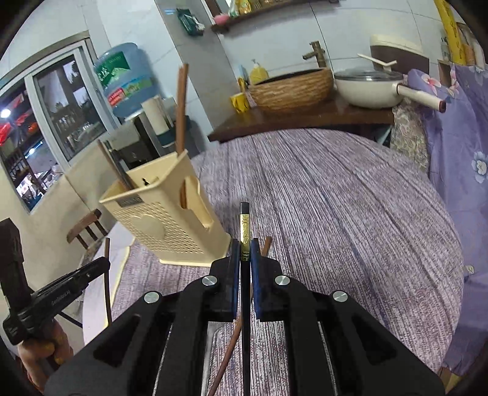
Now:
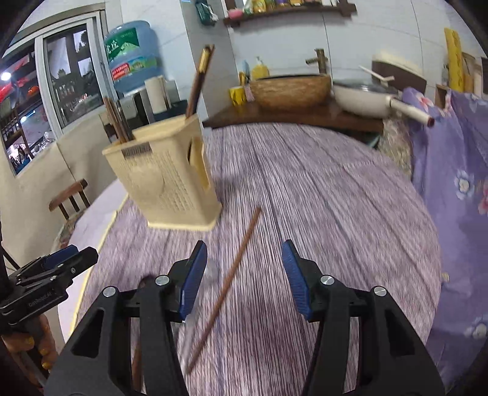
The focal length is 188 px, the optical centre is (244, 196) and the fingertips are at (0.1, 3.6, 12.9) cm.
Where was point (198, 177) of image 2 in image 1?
[198, 218]
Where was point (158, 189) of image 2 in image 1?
[159, 233]
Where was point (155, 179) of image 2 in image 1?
[154, 225]
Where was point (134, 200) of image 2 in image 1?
[141, 241]
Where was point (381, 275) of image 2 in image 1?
[399, 306]
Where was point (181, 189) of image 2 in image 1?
[181, 232]
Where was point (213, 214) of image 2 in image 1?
[221, 249]
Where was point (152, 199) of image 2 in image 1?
[157, 242]
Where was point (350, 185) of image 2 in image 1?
[365, 197]
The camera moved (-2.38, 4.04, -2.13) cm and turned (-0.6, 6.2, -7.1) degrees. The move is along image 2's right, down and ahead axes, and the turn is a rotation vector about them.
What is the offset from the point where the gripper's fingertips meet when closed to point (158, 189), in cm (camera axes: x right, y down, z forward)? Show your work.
Same point in image 1: (159, 233)
Lens distortion: too large to triangulate
Depth by eye ≈ 23.2 cm
Right of the camera ≈ -11.5 cm
Down from the camera ≈ -1.0 cm
Offset = (right, down, depth) − fingertips = (-11.5, -1.0, 23.2) − (0.1, 3.6, 12.9) = (-11.6, -4.6, 10.3) cm
Is that point where the fingertips would close? no
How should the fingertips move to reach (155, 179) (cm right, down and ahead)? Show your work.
Same point in image 1: (154, 225)
Lens distortion: too large to triangulate
Depth by eye ≈ 22.1 cm
Right of the camera ≈ -11.4 cm
Down from the camera ≈ -2.2 cm
Offset = (right, down, depth) − fingertips = (-11.4, -2.2, 22.1) − (0.1, 3.6, 12.9) = (-11.5, -5.8, 9.2) cm
Is that point where the fingertips would close? no
